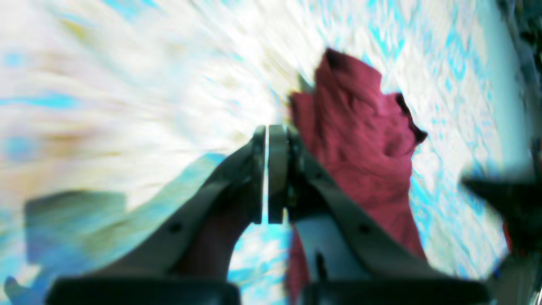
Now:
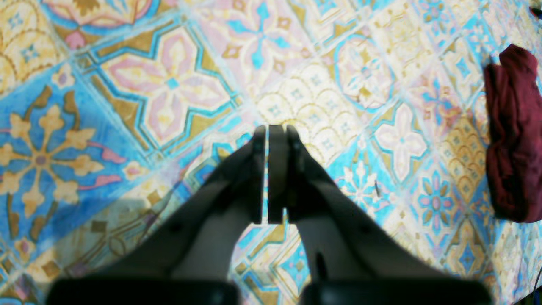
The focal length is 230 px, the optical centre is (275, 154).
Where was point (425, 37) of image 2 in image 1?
[320, 37]
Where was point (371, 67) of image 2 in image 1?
[245, 98]
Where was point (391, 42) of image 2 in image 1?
[273, 54]
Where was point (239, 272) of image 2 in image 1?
out of view
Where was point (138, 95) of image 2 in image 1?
out of view
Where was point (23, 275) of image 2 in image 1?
out of view
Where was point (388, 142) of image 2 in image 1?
hidden
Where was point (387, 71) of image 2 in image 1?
[271, 97]
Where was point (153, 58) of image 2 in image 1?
out of view
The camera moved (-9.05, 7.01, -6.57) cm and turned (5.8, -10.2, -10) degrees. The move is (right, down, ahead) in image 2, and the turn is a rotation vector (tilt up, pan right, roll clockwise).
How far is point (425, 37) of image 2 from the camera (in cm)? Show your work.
In image 1: (320, 37)
Lens distortion: small
With the camera's turn undone = (320, 37) rotated by (-5.8, 10.2, 10) degrees = (380, 72)
Disparity in x = 380 - 425 = -45 px
Pixels from centre = 380 - 275 = 105 px
Depth = (focal length * move right - pixels from centre * move ahead) / disparity = (230 * (-9.05) - 105 * (-6.57)) / (-45) = (-2081.5 - (-689.85)) / (-45) = -1391.65 / (-45) = 30.9 cm
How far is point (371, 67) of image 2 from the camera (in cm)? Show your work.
In image 1: (245, 98)
Lens distortion: small
With the camera's turn undone = (245, 98) rotated by (-5.8, 10.2, 10) degrees = (294, 122)
Disparity in x = 294 - 371 = -77 px
Pixels from centre = 294 - 275 = 19 px
Depth = (focal length * move right - pixels from centre * move ahead) / disparity = (230 * (-9.05) - 19 * (-6.57)) / (-77) = (-2081.5 - (-124.83)) / (-77) = -1956.67 / (-77) = 25.4 cm
